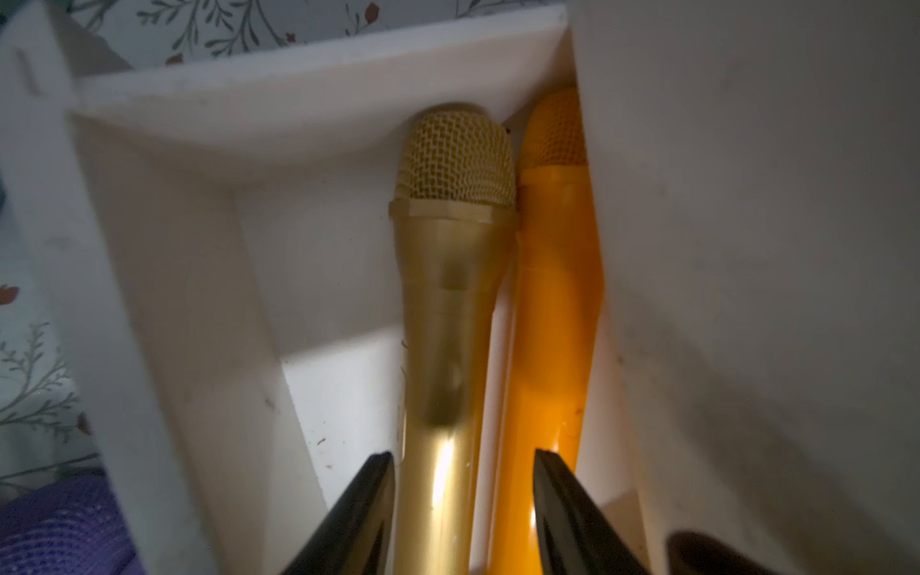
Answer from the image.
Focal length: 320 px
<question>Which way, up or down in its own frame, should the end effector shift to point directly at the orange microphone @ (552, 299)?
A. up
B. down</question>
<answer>A</answer>
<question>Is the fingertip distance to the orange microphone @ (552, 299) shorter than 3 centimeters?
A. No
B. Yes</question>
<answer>A</answer>
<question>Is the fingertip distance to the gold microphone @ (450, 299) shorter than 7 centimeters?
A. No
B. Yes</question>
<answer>B</answer>
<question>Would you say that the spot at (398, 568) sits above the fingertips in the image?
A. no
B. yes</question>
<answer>A</answer>
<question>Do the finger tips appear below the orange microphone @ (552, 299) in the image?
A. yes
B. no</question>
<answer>A</answer>
